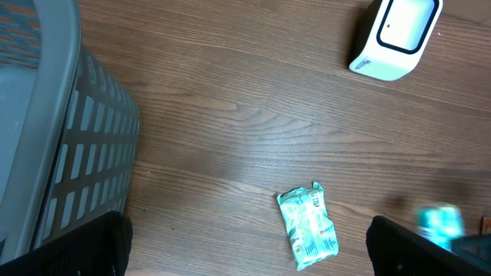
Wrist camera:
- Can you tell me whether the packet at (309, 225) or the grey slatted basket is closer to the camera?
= grey slatted basket
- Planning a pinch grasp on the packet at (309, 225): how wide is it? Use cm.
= 6.8
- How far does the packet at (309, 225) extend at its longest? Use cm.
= 11.3
